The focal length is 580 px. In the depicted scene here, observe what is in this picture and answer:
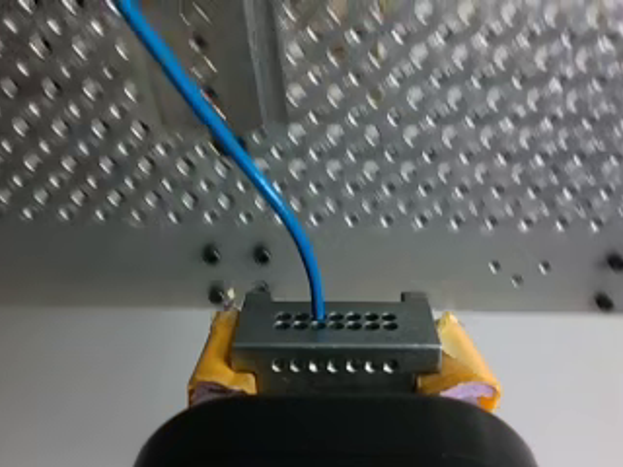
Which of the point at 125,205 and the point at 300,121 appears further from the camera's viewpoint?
the point at 125,205

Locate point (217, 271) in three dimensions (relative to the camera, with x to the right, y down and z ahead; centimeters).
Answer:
(-5.7, 2.3, 35.8)

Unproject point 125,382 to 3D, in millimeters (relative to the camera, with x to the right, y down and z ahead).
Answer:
(-130, 104, 411)

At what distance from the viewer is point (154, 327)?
0.384 metres

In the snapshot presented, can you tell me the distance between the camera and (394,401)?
82 millimetres

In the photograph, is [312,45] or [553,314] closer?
[312,45]

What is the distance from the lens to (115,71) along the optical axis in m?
0.296

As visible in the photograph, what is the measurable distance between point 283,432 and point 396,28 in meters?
0.241

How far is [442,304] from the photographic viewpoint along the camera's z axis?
14.54 inches

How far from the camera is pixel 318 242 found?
0.345 m

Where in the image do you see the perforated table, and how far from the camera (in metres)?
(518, 146), 0.311 metres

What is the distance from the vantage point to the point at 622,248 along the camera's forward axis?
0.344m

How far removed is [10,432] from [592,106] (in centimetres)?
44.9

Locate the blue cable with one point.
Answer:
[236,158]

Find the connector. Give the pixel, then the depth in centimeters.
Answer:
(335, 337), 11.7 centimeters

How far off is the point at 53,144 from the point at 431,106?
199mm

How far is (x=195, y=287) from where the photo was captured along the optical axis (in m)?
0.365

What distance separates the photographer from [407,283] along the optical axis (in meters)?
0.360

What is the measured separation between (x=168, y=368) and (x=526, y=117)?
278 millimetres

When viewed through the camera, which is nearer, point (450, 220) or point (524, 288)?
point (450, 220)
